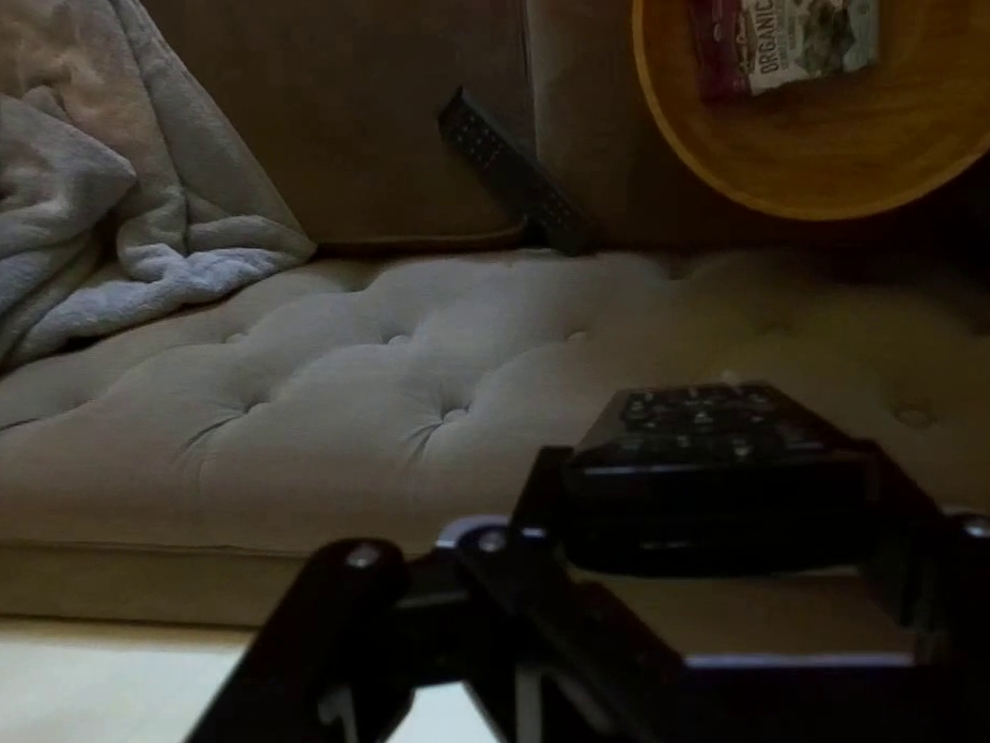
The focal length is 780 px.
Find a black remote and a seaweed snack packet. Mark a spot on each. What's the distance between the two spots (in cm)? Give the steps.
Black remote: at (527, 190), depth ~ 75.3 cm
Seaweed snack packet: at (774, 44), depth ~ 61.0 cm
Gap across the image ~ 21.3 cm
Depth gap = 75.3 - 61.0 = 14.3 cm
Straight-line distance = sqrt(gap across the image**2 + depth gap**2) = sqrt(21.3**2 + 14.3**2) = 25.7 cm
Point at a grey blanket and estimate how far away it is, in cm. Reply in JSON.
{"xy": [80, 210], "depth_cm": 73.7}
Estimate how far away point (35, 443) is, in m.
0.59
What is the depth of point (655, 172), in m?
0.73
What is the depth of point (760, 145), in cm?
64.6
